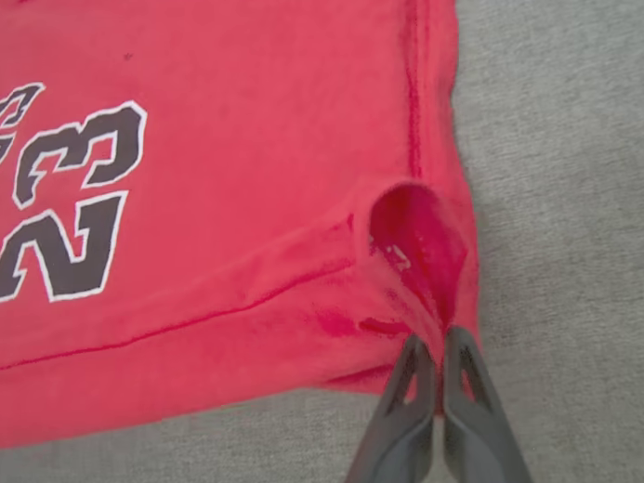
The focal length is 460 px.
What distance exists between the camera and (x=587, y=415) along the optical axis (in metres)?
0.115

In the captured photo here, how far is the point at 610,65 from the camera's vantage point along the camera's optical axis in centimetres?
13.8

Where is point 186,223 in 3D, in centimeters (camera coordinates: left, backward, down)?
(5.1, -19.3, -0.7)

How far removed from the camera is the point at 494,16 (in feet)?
0.544

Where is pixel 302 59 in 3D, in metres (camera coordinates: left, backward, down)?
(0.007, -0.191, -0.072)

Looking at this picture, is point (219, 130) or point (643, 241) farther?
point (219, 130)

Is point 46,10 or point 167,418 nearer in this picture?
point 167,418

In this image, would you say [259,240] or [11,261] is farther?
[11,261]

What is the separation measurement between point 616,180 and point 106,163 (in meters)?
0.207

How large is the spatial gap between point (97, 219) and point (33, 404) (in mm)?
77

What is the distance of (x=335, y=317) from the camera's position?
144mm

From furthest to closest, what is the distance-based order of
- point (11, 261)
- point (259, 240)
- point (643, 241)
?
point (11, 261) > point (259, 240) > point (643, 241)

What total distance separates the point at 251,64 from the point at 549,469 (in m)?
0.187

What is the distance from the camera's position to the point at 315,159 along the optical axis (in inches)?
6.70

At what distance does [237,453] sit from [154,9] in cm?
20.9

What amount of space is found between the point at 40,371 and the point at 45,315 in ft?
0.074

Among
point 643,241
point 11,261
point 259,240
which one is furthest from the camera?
point 11,261

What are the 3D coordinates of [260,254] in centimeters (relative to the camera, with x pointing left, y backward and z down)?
(2.0, -16.3, 0.5)

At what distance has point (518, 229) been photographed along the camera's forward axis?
0.137m

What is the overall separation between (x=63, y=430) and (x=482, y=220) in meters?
0.185

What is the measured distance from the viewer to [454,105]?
0.528 ft

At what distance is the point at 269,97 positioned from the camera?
0.631ft

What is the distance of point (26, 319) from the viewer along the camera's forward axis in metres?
0.219
